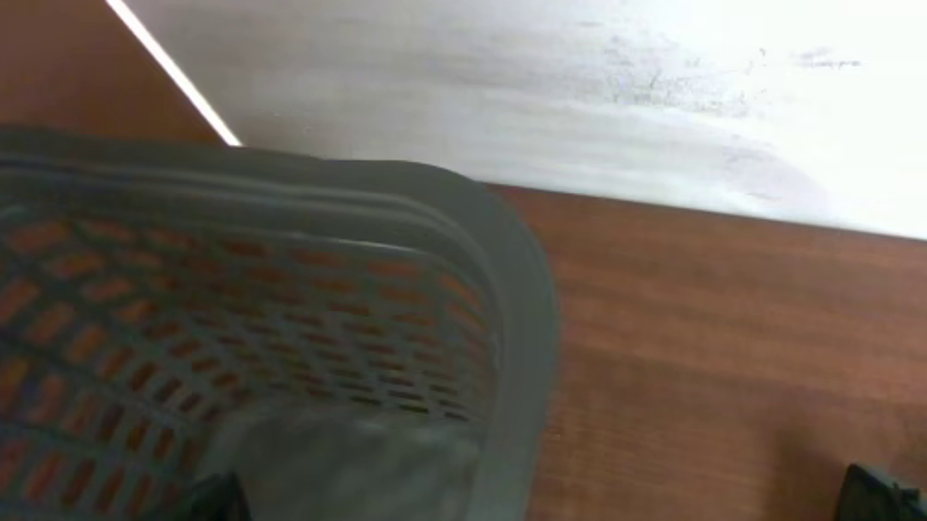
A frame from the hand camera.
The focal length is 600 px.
Determine whether the gripper is lined up with the grey basket at pixel column 507, row 326 to a tolerance of 5.1 cm. Yes or no? Yes.
